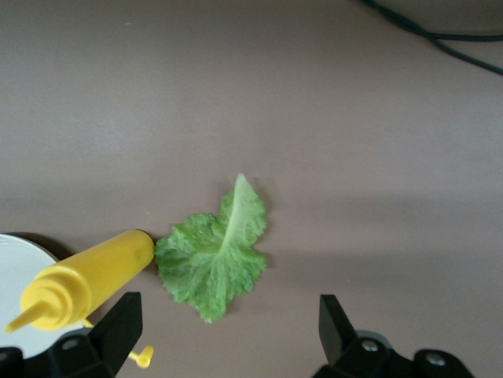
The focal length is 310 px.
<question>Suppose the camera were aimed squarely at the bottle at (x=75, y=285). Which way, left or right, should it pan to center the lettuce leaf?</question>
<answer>right</answer>
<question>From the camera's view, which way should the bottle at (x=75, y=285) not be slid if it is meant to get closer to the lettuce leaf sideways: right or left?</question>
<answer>left</answer>
